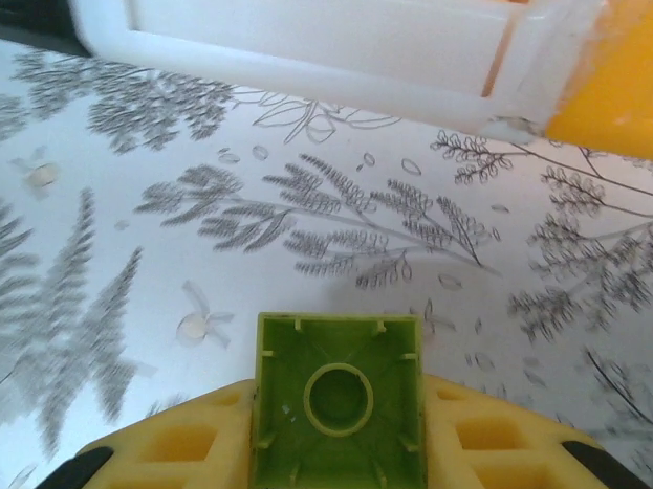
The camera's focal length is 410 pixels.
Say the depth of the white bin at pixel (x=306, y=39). 0.090 m
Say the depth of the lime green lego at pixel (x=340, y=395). 0.083 m
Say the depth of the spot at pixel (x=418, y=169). 0.126 m
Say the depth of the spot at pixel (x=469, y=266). 0.118 m
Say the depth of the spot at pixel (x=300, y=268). 0.122 m
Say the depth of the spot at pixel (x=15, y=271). 0.127 m
